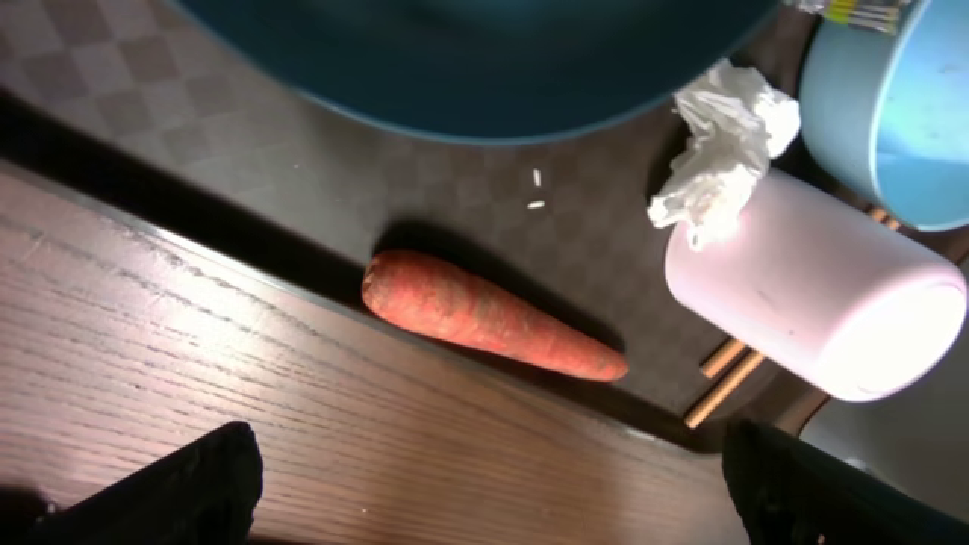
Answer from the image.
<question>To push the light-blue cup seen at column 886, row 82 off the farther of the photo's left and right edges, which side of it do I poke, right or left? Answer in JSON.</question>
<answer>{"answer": "right"}</answer>
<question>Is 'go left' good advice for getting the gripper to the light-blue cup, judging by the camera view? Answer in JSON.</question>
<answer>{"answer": "no"}</answer>
